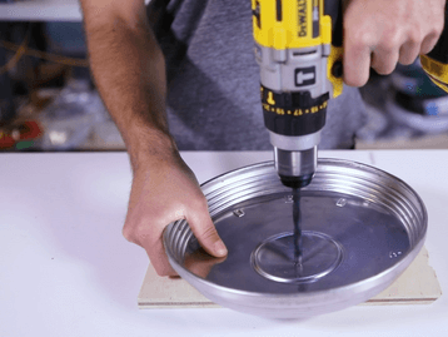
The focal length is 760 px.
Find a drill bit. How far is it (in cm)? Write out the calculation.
Pixel: (297, 231)
Endpoints: (295, 188), (299, 272)
Size in the image = √((299 − 295)² + (272 − 188)²) = 84 px
Actual size ≈ 8.0 cm
Distance from the camera = focal length × actual size ÷ size in the image = 760 × 8.0 ÷ 84 = 72.4 cm
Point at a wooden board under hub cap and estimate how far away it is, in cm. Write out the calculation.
Pixel: (393, 295)
Endpoints: (138, 297), (438, 285)
Size in the image = √((438 − 138)² + (297 − 285)²) = 300 px
Actual size ≈ 28.2 cm
Distance from the camera = focal length × actual size ÷ size in the image = 760 × 28.2 ÷ 300 = 71.4 cm
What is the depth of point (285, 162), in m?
0.669
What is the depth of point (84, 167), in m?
0.942
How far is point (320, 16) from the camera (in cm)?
62.4
